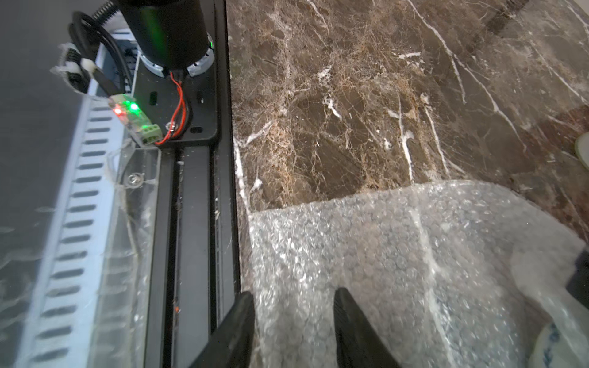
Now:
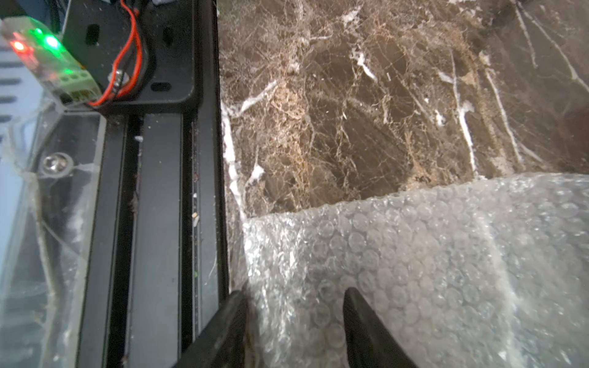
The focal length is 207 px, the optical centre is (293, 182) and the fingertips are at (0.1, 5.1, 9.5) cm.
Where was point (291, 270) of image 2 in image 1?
[279, 244]
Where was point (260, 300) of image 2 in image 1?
[259, 262]
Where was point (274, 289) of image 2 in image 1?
[268, 257]
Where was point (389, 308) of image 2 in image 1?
[342, 269]
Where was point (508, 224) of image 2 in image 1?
[429, 216]
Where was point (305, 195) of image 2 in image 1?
[289, 198]
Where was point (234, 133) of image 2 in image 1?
[242, 158]
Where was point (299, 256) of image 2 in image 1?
[284, 236]
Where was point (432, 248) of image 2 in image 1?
[375, 232]
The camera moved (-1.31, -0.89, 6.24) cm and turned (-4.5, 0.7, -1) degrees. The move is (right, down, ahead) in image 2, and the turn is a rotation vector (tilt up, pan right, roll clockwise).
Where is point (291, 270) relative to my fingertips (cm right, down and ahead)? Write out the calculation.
In image 1: (279, 244)
Lens distortion: small
Corrected for the turn = (279, 244) rotated by (4.5, -0.7, 1) degrees = (276, 226)
Shift in y = 226 - 270 = -44 px
Pixels from centre = 226 - 182 = 44 px
Depth = (focal length · move down - pixels from centre · move ahead) / shift = (207 · (-0.89) - 44 · 6.24) / (-44) = (-184.23 - 274.56) / (-44) = -458.79 / (-44) = 10.4 cm
Right of the camera ≈ -0.1 cm
Down from the camera ≈ 4.1 cm
From the fingertips = (right, down, depth) - fingertips = (-0.1, 4.1, 10.4) - (0.1, 5.1, 9.5) = (-0.2, -1.0, 0.9) cm
Between the fingers? maybe
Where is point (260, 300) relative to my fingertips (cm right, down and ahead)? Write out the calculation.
In image 1: (259, 262)
Lens distortion: small
Corrected for the turn = (259, 262) rotated by (4.5, -0.7, 1) degrees = (256, 243)
Shift in y = 243 - 300 = -57 px
Pixels from centre = 243 - 182 = 61 px
Depth = (focal length · move down - pixels from centre · move ahead) / shift = (207 · (-0.89) - 61 · 6.24) / (-57) = (-184.23 - 380.64) / (-57) = -564.87 / (-57) = 9.9 cm
Right of the camera ≈ -1.6 cm
Down from the camera ≈ 5.3 cm
From the fingertips = (right, down, depth) - fingertips = (-1.6, 5.3, 9.9) - (0.1, 5.1, 9.5) = (-1.7, 0.2, 0.4) cm
Between the fingers? yes
